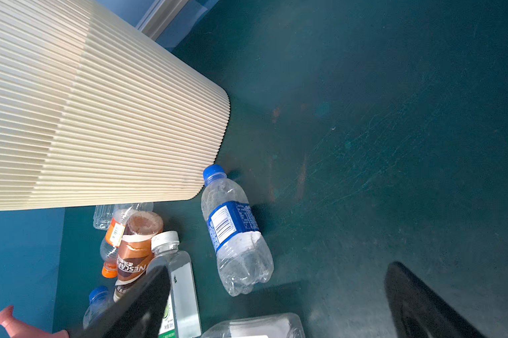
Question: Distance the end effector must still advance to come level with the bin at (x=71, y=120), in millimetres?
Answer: 134

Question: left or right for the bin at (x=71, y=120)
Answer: left

